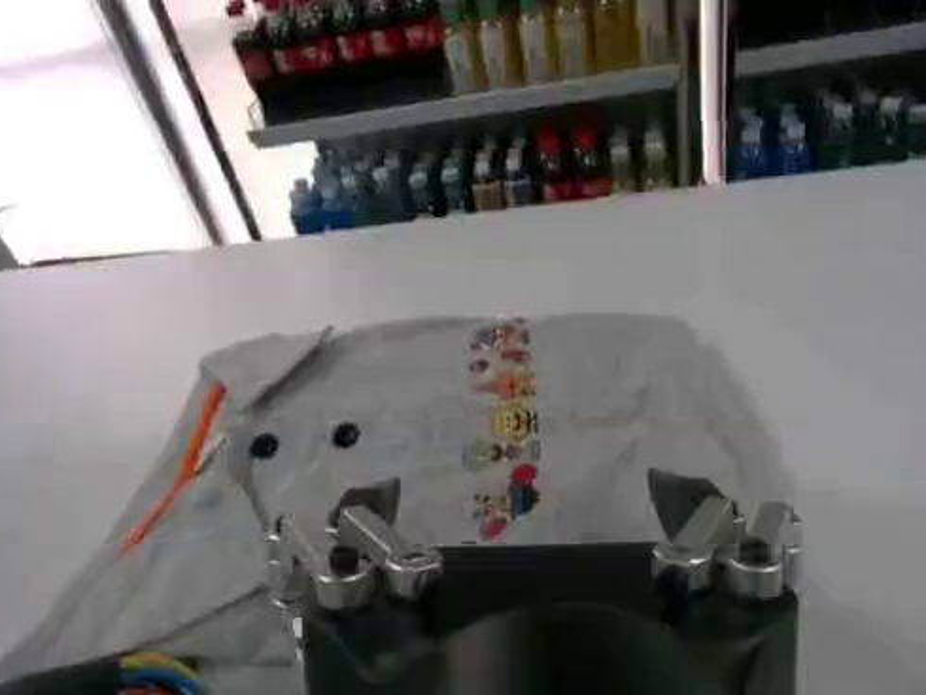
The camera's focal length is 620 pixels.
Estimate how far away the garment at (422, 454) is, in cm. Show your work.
Physical span ~ 35.7 cm
Opposite edges: (57, 600), (701, 344)
Apparent span = sqrt((701 - 57)**2 + (600 - 344)**2) = 693 px
Depth = focal length * physical span / apparent span = 620 * 35.7 / 693 = 31.9 cm
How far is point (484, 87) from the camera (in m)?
1.161
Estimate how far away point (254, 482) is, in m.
0.327
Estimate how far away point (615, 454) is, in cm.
31.0
